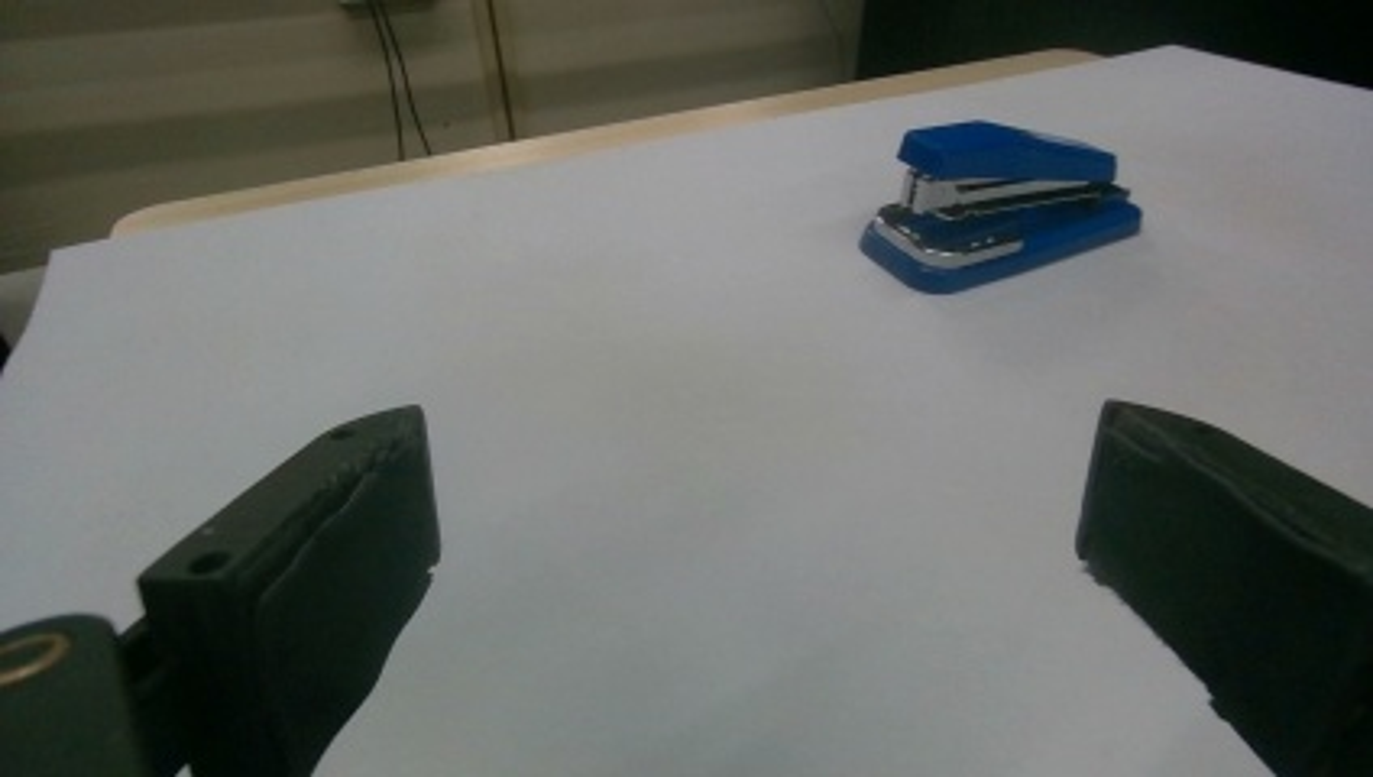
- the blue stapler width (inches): 2.6
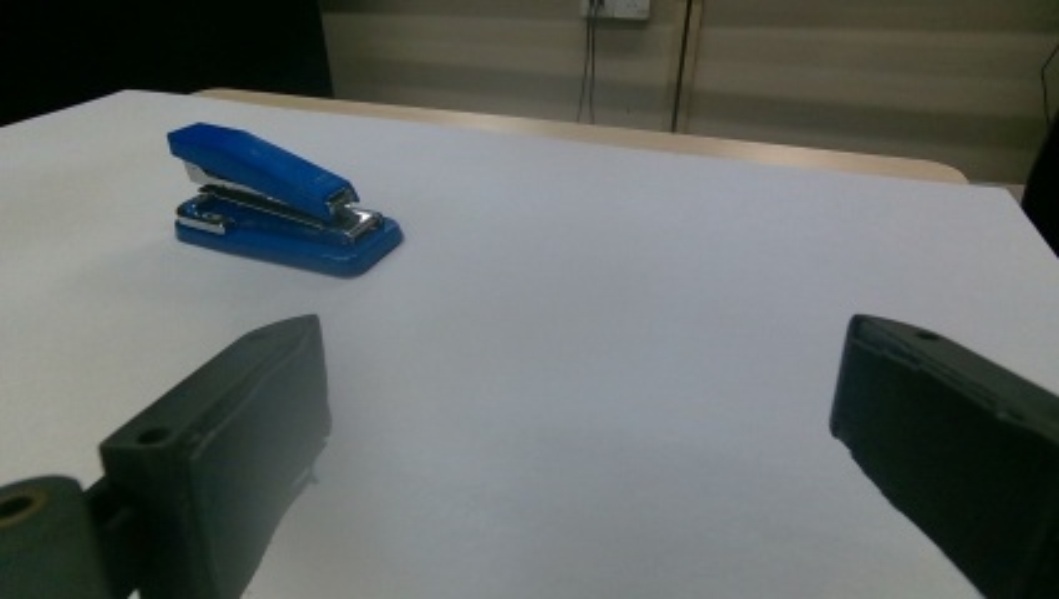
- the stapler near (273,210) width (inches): 2.3
